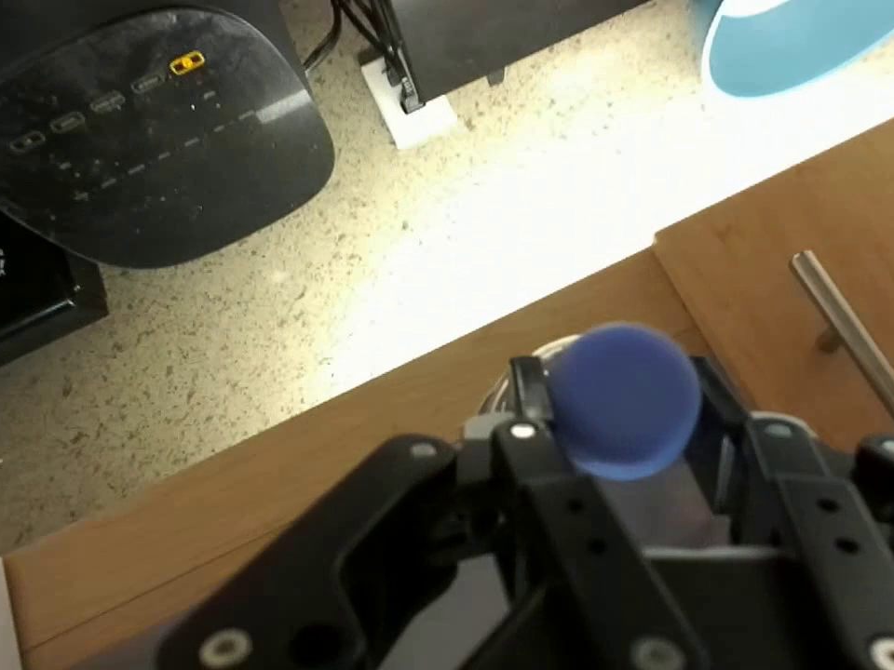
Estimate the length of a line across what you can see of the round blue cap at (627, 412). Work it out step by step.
True size ≈ 3.5 cm
Edges: (615, 323), (636, 477)
Apparent size = √((636 − 615)² + (477 − 323)²) = 155 px
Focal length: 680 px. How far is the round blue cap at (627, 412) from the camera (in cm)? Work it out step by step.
Depth = focal length × true size / apparent size = 680 × 3.5 / 155 = 15.4 cm
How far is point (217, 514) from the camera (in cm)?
35.5
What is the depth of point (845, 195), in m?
0.342
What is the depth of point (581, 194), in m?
0.697
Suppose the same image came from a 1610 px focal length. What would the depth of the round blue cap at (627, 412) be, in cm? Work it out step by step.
Depth = focal length × true size / apparent size = 1610 × 3.5 / 155 = 36.4 cm
